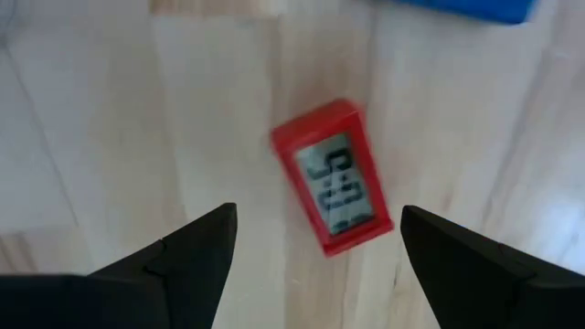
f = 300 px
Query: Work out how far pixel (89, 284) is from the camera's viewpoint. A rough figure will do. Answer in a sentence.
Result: The depth of pixel (89, 284) is 4 centimeters.
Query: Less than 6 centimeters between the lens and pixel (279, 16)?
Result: no
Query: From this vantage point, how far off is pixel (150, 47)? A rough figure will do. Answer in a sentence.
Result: The distance from the camera to pixel (150, 47) comes out to 10 centimeters.
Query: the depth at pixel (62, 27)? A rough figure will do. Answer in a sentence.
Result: The camera sees pixel (62, 27) at a depth of 10 centimeters.
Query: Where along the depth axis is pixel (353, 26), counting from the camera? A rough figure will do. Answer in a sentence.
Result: From the lens, pixel (353, 26) is about 11 centimeters away.
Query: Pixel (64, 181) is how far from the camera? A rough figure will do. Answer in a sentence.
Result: Along the camera's viewing axis, pixel (64, 181) is 12 centimeters out.
